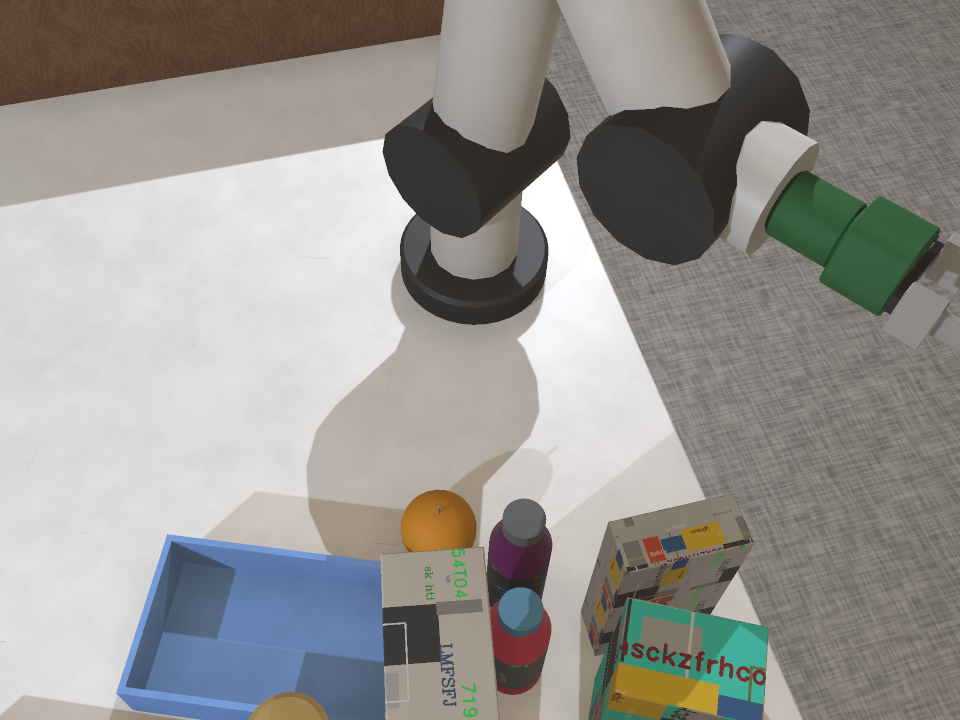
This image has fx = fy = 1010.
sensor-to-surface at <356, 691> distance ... 29.7 inches.
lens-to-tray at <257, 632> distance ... 30.6 inches.
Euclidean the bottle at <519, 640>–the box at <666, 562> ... 4.6 inches.
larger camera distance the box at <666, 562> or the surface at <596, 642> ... The surface at <596, 642>.
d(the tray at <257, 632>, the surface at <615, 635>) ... 11.4 inches.
